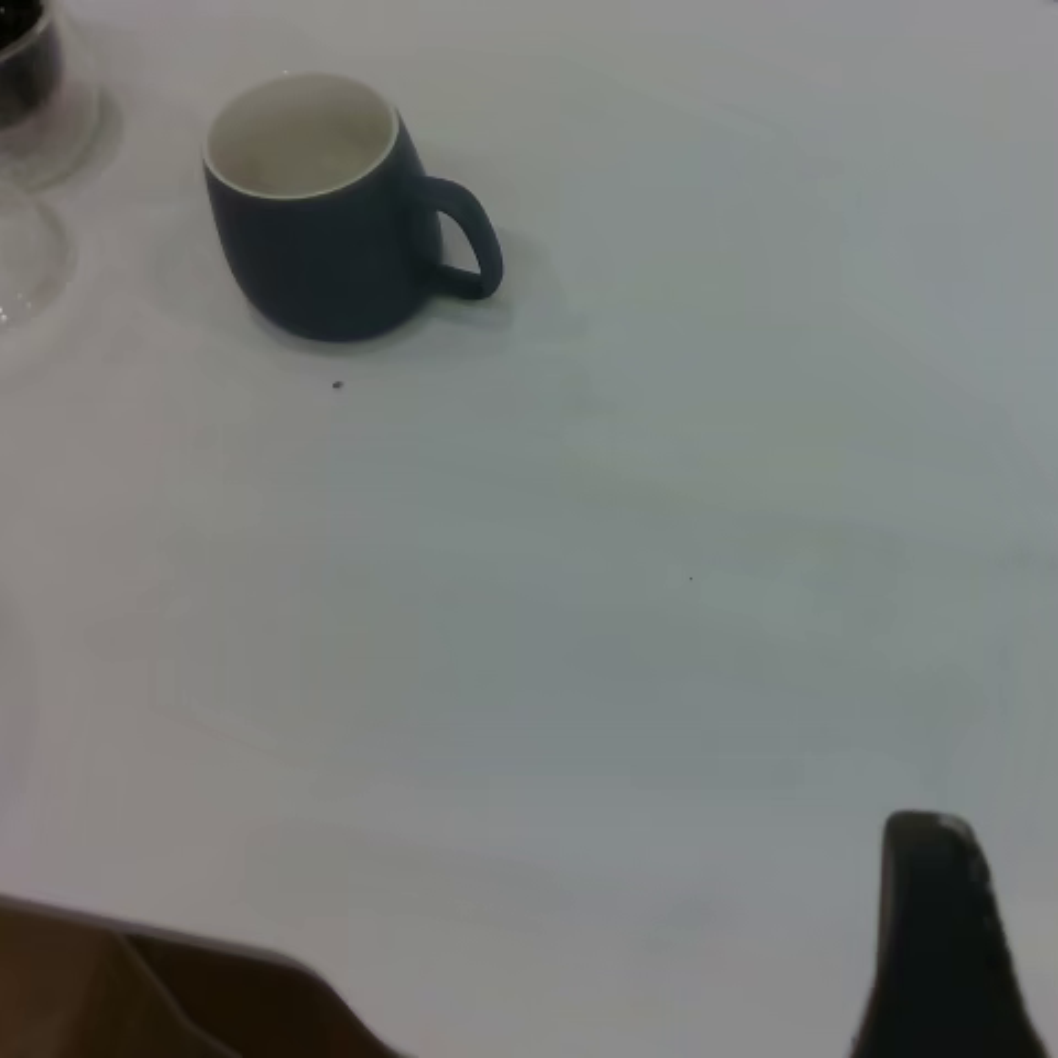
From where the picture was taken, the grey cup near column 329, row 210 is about 53.8 cm away.
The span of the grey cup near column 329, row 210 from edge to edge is 9.2 cm.
